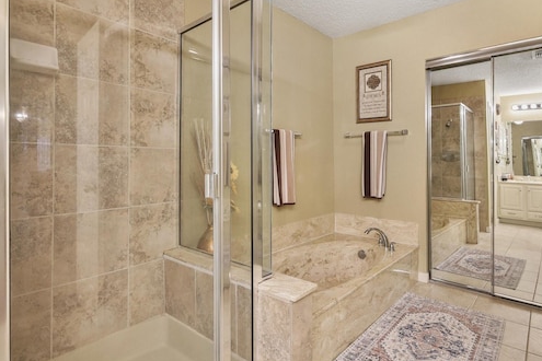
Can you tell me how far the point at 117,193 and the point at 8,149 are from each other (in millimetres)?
948

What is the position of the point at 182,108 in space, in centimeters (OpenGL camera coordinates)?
(-50, 42, -179)

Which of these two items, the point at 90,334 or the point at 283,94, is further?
the point at 283,94

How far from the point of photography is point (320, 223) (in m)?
3.06

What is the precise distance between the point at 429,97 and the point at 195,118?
209 cm

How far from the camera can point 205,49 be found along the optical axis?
1.54m

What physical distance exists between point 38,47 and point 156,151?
705mm

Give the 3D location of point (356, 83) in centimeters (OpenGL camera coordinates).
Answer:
(89, 100, -298)

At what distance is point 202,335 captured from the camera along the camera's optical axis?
1562 millimetres

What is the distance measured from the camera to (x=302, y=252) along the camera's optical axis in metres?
2.62

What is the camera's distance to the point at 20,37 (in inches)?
43.1

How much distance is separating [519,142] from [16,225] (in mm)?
3048

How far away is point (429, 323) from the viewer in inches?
77.0

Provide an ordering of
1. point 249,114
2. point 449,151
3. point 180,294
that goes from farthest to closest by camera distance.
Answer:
point 449,151 → point 180,294 → point 249,114

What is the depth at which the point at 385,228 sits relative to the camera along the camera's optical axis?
2.83 meters

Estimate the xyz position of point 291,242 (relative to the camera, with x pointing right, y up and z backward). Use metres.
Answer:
(0.21, -0.56, -2.78)

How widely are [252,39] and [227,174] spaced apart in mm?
671

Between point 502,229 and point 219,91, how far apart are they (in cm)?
240

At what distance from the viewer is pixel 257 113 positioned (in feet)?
4.88

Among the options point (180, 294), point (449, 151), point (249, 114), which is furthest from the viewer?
point (449, 151)

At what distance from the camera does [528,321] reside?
1934 millimetres

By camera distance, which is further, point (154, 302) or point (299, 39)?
point (299, 39)
